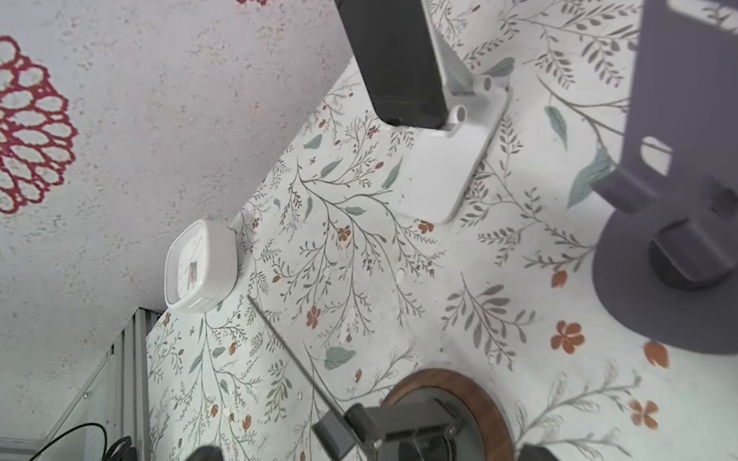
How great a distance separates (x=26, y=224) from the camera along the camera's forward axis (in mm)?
497

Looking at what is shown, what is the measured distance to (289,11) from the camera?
512 millimetres

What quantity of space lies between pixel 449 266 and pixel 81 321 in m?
0.583

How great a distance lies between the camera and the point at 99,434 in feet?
1.706

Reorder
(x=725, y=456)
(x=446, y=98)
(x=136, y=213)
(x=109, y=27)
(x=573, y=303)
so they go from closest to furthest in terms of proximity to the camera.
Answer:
(x=725, y=456), (x=573, y=303), (x=446, y=98), (x=109, y=27), (x=136, y=213)

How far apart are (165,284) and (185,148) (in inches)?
6.92

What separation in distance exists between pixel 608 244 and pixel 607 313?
37 mm

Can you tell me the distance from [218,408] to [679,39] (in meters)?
0.417

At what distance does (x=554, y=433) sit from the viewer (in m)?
0.197

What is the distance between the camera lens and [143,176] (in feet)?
1.742

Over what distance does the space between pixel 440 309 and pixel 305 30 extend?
1.359 feet

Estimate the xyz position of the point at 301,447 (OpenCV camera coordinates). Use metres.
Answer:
(-0.051, 0.155, 0.298)

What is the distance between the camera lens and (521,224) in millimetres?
258

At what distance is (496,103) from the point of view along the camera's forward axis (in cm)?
30.5

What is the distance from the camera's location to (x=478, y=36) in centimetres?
36.5

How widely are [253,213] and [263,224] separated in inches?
1.42

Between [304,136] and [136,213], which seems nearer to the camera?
[304,136]

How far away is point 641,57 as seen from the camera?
5.27 inches

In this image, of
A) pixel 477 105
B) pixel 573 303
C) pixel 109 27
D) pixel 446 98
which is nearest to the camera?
pixel 573 303

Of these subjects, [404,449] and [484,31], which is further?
[484,31]

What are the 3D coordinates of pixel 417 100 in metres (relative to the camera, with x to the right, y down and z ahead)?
(0.033, -0.083, 0.276)

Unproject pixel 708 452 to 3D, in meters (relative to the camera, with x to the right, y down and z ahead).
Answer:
(0.140, 0.086, 0.160)

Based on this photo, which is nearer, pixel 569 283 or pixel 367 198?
pixel 569 283
